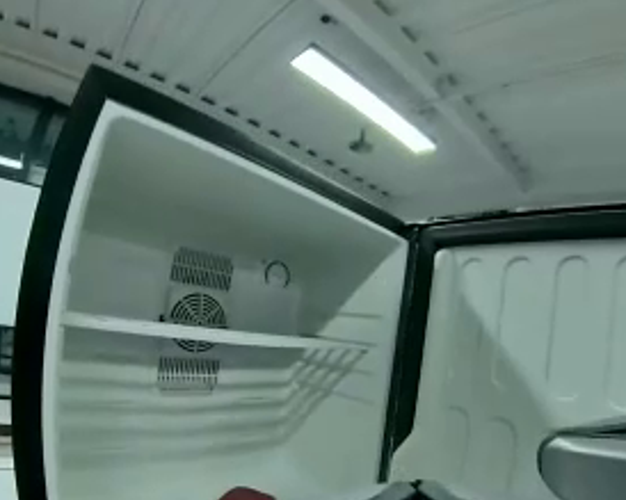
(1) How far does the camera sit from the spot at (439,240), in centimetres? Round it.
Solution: approx. 42 centimetres
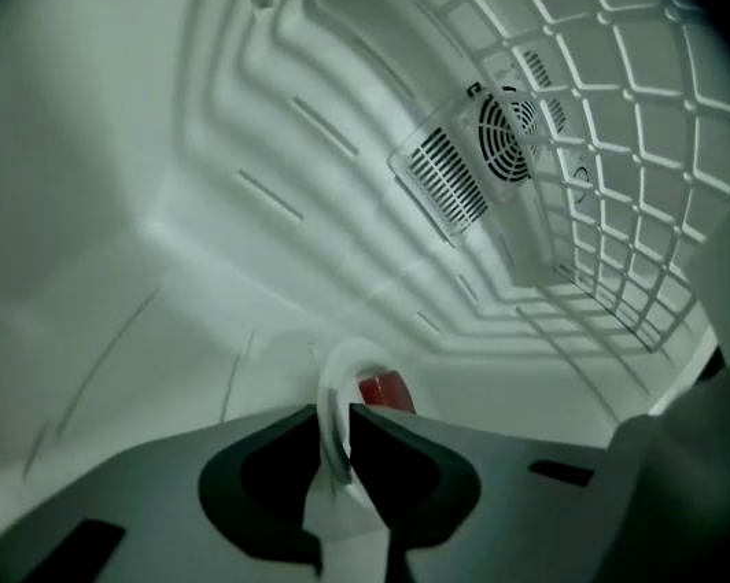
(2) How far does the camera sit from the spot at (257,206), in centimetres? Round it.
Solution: approx. 13 centimetres
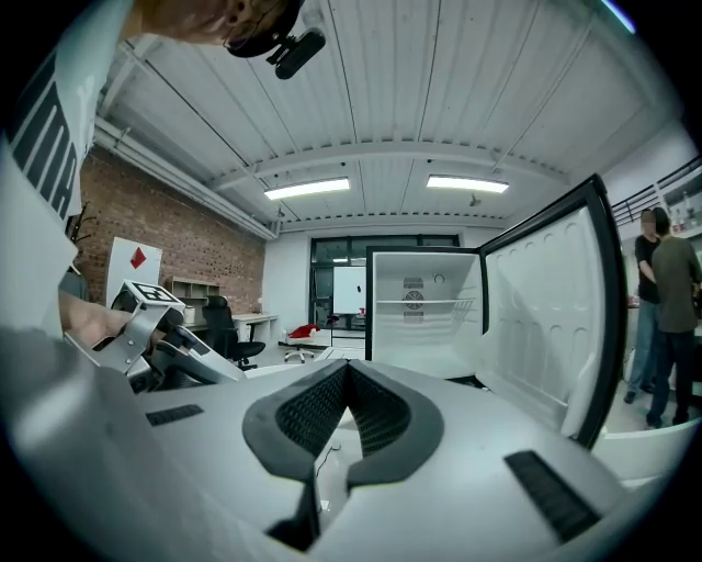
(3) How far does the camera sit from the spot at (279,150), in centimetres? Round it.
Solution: approx. 173 centimetres
